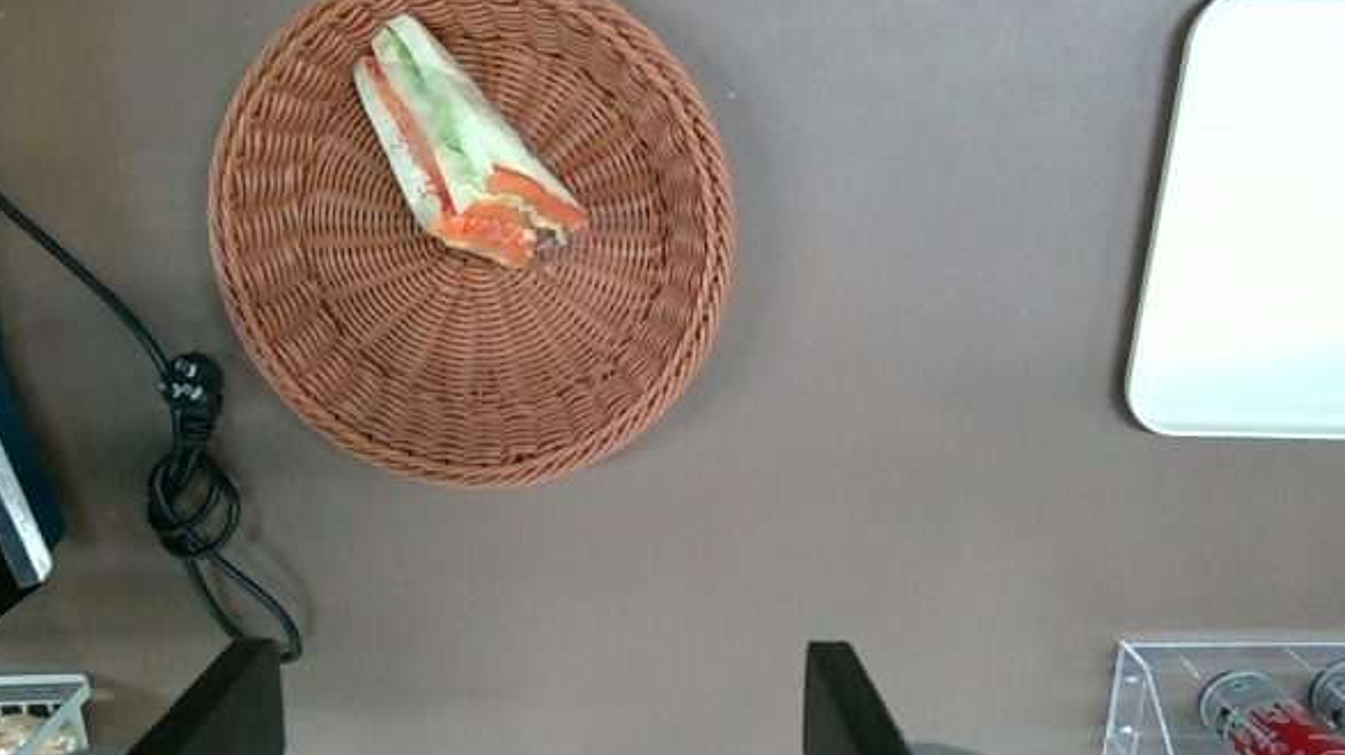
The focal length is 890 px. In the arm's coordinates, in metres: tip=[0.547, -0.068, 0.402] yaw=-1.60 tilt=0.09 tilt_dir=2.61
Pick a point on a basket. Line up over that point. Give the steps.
Basket: pixel (428, 347)
Where the gripper would land: (619, 301)
Offset right in the picture ~ -0.118 m
Offset up in the picture ~ -0.027 m
Picture right, in the arm's axes = (cos(yaw), sin(yaw)) = (cos(-1.60), sin(-1.60)) = (-0.029, -1.000)
Picture up, in the arm's axes = (-sin(yaw), cos(yaw)) = (1.000, -0.029)
Move = offset right * picture right + offset up * picture up = -0.118 * (-0.029, -1.000) + (-0.027) * (1.000, -0.029) = (-0.024, 0.119) m
Goal = tip + move = (0.547, -0.068) + (-0.024, 0.119) = (0.523, 0.051) m
Length of the move = sqrt((-0.024)**2 + 0.119**2) = 0.121 m
Lined up before moving (within 0.02 m)? 0.121 >= 0.02, so no
